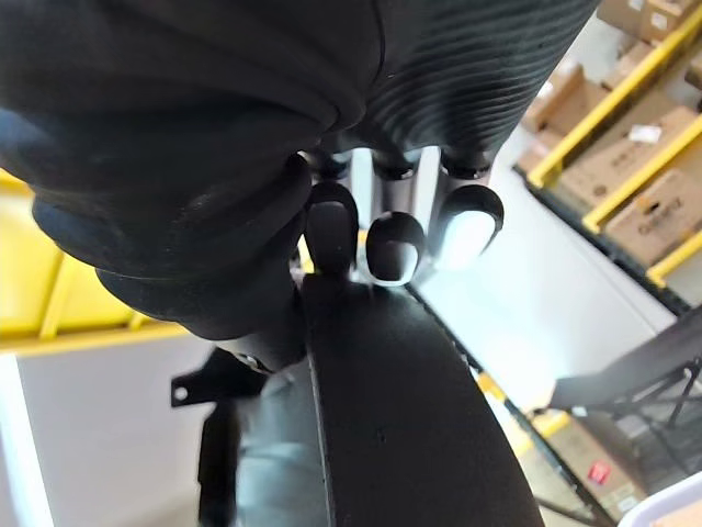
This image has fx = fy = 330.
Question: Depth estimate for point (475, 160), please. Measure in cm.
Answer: 10.4

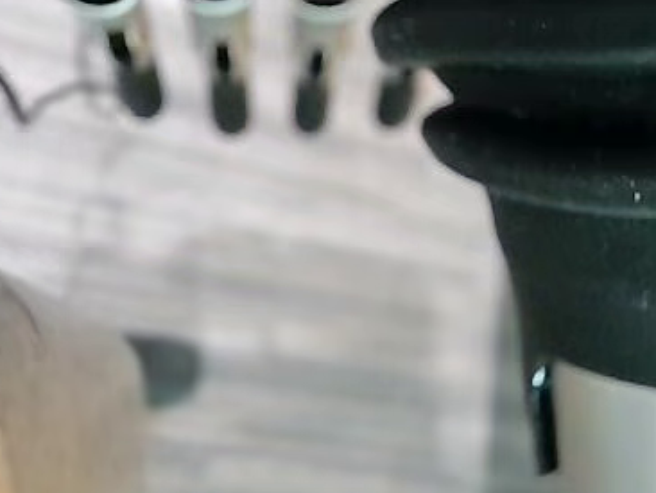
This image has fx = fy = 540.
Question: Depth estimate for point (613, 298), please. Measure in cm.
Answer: 6.8

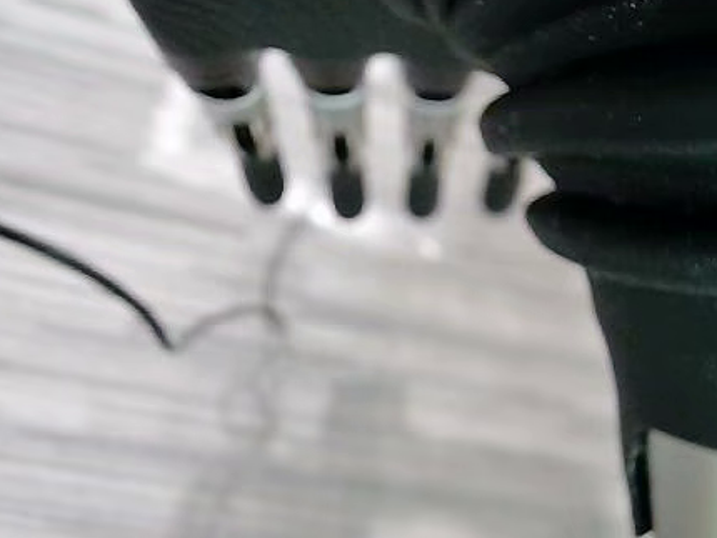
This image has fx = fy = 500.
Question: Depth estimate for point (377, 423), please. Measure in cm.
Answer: 52.0

